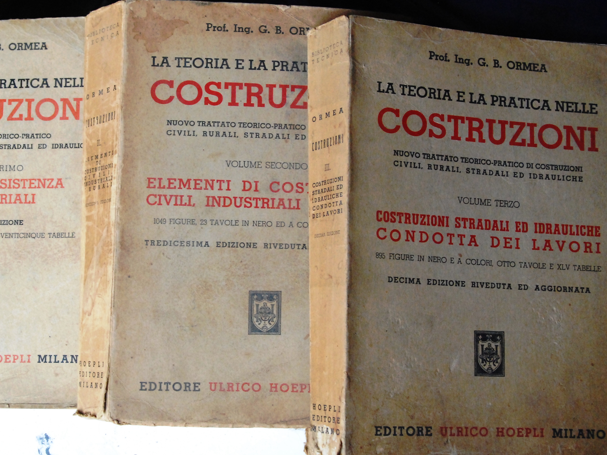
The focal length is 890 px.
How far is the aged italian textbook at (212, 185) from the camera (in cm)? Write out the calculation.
Opposite edges: (218, 3), (199, 425)
Real span ≈ 25.5 cm
Apparent span = √((218 − 199)² + (425 − 3)²) = 422 px
Depth = focal length × real span ÷ apparent span = 890 × 25.5 ÷ 422 = 53.8 cm
